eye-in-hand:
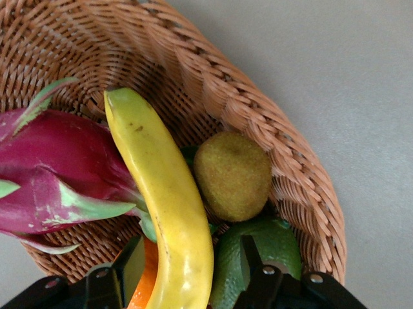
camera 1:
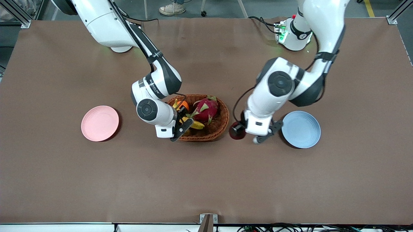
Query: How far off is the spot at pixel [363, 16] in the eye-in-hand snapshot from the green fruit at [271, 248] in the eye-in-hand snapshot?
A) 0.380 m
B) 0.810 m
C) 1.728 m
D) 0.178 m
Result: D
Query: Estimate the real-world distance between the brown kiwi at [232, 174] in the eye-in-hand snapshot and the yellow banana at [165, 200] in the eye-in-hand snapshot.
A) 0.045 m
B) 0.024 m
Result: A
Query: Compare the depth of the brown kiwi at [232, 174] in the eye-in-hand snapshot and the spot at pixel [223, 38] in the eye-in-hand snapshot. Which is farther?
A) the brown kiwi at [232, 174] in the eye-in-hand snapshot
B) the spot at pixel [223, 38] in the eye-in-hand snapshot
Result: B
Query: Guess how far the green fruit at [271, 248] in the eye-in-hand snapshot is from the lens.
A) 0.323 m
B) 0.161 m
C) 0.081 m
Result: B
